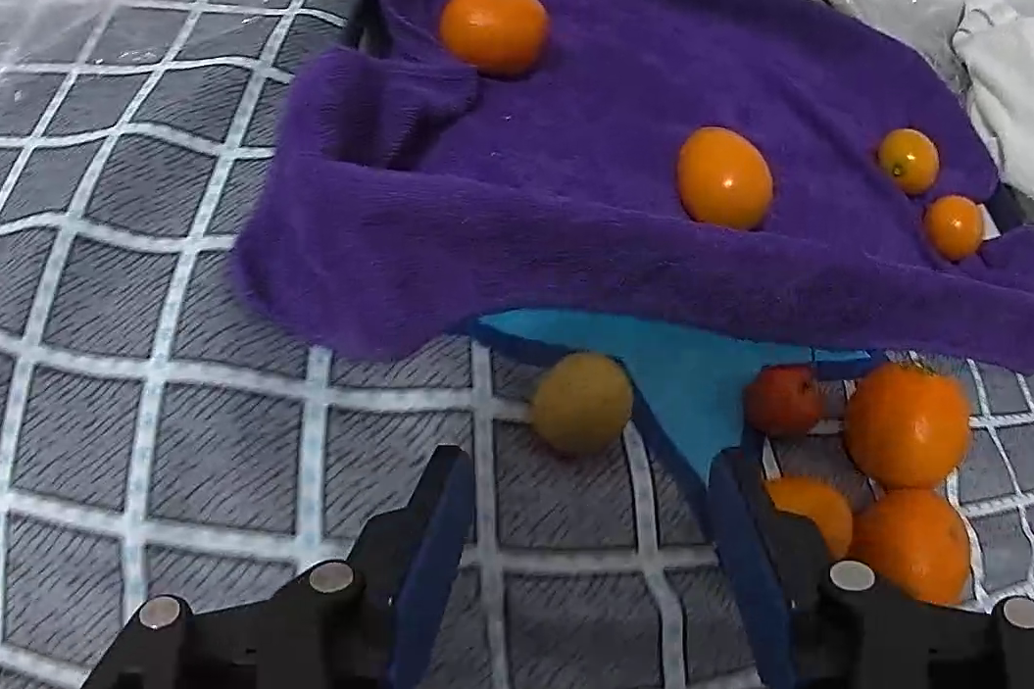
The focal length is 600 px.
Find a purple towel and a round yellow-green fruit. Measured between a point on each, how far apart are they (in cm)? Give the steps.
Purple towel: at (431, 196), depth ≈ 13.3 cm
Round yellow-green fruit: at (583, 399), depth ≈ 14.2 cm
Offset in the image plane ≈ 5.9 cm
Depth offset = 14.2 - 13.3 = 0.9 cm
Straight-line distance = √(offset in the image plane² + depth offset²) = √(5.9² + 0.9²) = 6.0 cm
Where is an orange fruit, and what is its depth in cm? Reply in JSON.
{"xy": [910, 536], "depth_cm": 14.2}
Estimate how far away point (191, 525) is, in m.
0.105
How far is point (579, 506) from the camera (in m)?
0.143
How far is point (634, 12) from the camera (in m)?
0.281
